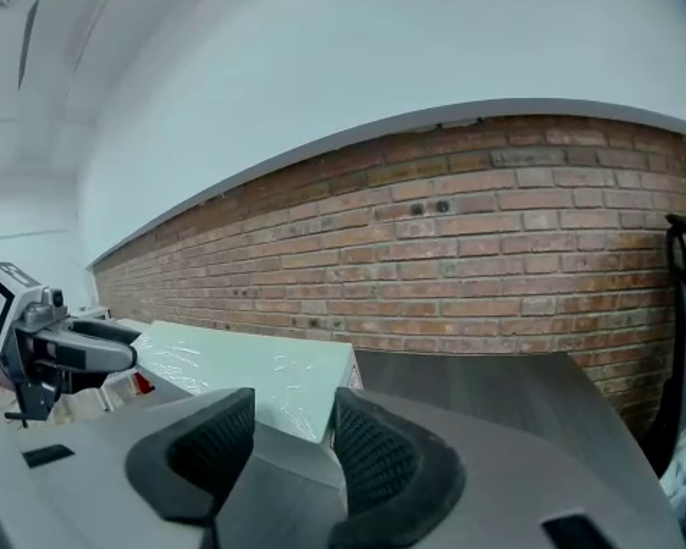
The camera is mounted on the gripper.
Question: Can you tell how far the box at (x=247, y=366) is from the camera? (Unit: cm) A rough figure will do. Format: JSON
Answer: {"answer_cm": 11}

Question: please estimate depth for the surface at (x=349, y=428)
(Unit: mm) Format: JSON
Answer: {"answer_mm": 82}

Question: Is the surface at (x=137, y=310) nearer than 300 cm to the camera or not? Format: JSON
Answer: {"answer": true}

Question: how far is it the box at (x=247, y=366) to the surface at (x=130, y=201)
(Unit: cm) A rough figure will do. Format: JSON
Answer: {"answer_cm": 172}

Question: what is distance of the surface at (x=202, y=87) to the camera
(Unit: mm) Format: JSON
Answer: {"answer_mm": 652}

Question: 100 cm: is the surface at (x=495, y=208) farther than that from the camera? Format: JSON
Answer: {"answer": false}

